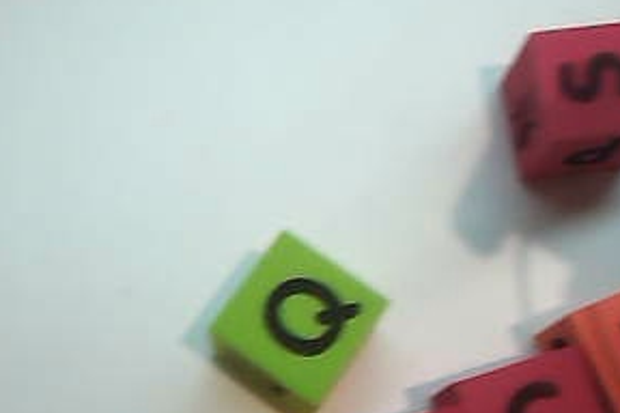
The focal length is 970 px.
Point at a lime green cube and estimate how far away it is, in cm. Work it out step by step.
Location: (298, 321)
Endpoints: (236, 282), (350, 361)
Size in pixels = sqrt((350 - 236)^2 + (361 - 282)^2) = 139 px
Actual size: about 5.3 cm
Distance = focal length * actual size / size in pixels = 970 * 5.3 / 139 = 37.0 cm
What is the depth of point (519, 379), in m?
0.369
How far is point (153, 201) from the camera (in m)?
0.435
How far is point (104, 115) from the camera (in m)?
0.447
